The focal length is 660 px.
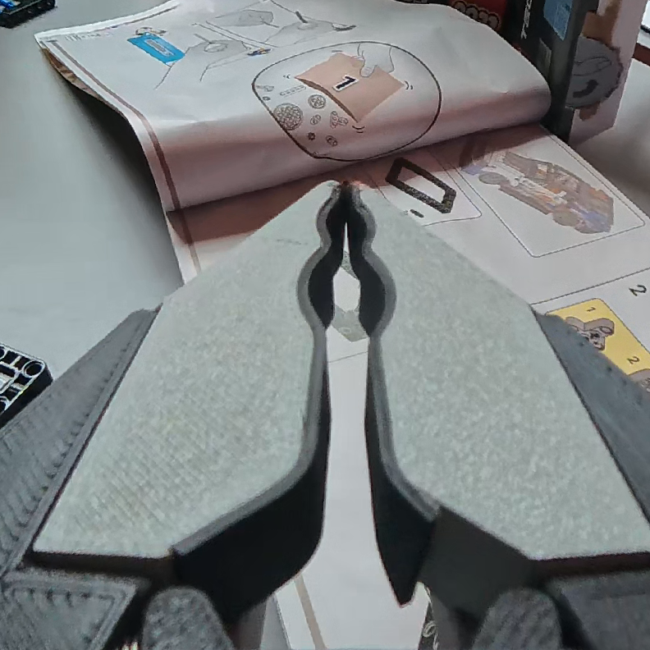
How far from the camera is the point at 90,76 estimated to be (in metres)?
0.316

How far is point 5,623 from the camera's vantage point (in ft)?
0.208

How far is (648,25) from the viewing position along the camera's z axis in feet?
1.319

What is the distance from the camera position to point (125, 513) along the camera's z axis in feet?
0.236

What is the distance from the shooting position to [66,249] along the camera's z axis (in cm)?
27.5

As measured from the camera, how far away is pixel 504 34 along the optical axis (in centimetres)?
34.2

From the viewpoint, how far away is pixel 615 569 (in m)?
0.066

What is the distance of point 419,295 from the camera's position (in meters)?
0.099

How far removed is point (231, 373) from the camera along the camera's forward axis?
8.7 cm
